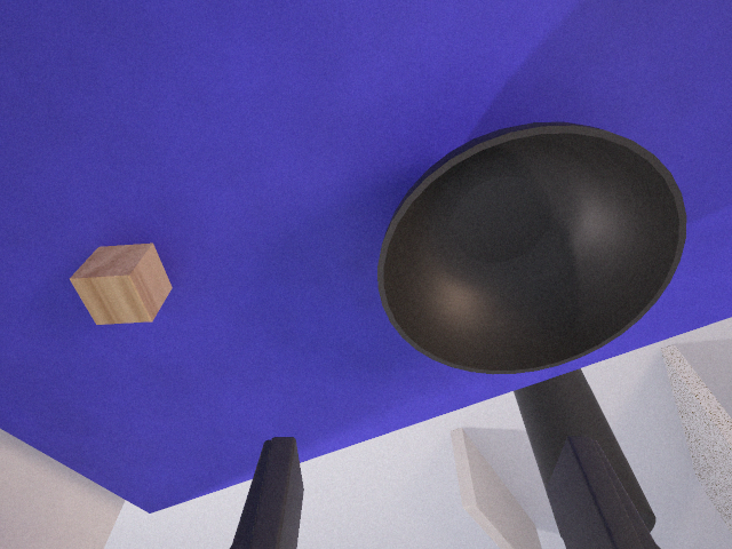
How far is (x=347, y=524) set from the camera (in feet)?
6.93

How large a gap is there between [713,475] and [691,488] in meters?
0.51

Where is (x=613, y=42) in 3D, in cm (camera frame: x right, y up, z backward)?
(11.2, 10.5, -20.2)

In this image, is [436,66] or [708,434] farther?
[708,434]

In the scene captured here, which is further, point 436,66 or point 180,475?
point 180,475

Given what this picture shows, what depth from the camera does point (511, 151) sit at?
8.70 inches

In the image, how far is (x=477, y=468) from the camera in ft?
5.29

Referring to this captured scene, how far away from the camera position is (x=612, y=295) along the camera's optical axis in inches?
9.47

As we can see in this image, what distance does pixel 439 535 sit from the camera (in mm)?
2172

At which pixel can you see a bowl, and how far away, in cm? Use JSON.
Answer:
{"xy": [531, 247], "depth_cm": 26.2}

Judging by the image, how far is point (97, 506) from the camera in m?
0.49

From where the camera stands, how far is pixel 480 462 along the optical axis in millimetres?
1688

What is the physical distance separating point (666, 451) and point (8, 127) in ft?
7.12

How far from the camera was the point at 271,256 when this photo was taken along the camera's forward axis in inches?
10.70

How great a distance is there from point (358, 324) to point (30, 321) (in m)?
0.23

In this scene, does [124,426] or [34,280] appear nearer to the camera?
[34,280]

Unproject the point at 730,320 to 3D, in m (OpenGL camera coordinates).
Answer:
(1.095, -0.139, -1.338)

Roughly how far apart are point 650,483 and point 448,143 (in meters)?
2.22

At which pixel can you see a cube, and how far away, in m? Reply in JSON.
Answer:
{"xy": [122, 284], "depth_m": 0.242}
